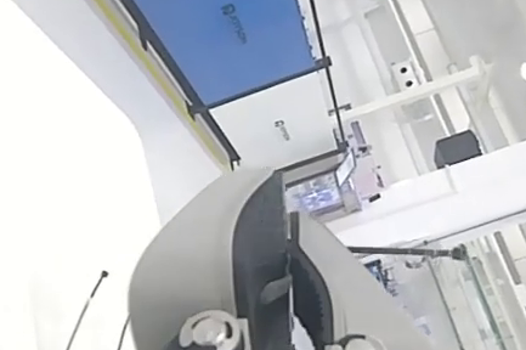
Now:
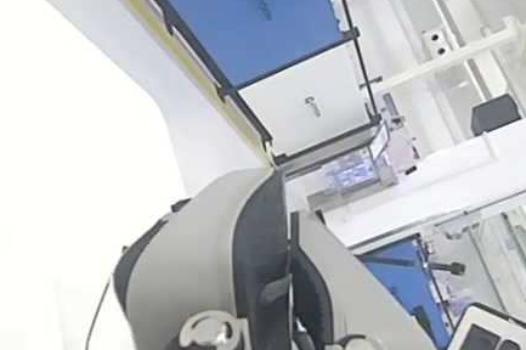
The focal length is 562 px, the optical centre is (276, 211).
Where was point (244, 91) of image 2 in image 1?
[215, 111]
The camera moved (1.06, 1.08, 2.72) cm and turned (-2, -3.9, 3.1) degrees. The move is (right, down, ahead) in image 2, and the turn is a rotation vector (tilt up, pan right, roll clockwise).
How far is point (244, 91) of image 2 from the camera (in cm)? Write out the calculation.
In image 1: (215, 111)
Lens distortion: small
With the camera's turn undone = (215, 111) rotated by (2, 3.9, -3.1) degrees = (247, 94)
Parallax in x = 247 - 244 = 3 px, too small to triangulate
Estimated depth ≈ 368.3 cm
